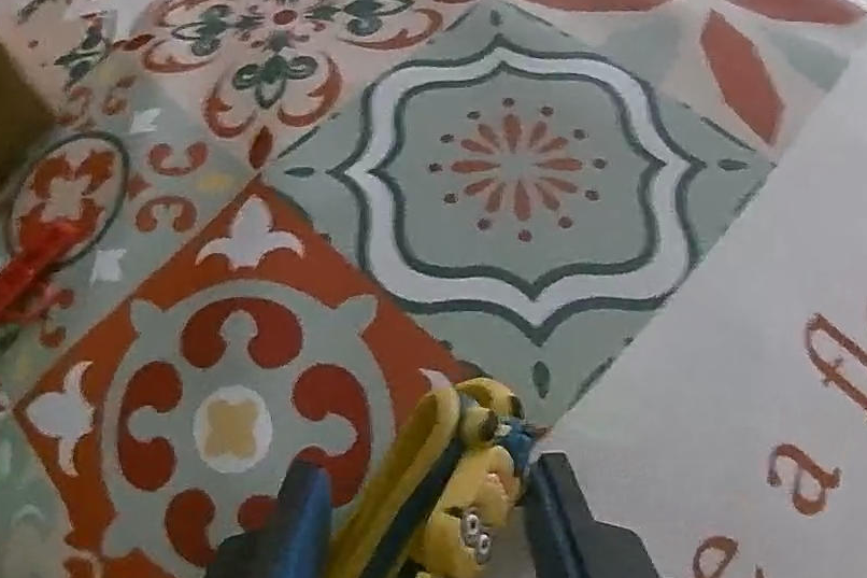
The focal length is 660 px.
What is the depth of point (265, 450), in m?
0.14
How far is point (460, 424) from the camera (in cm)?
10.2
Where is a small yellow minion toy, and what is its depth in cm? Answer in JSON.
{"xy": [417, 538], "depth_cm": 10.1}
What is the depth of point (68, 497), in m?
0.14
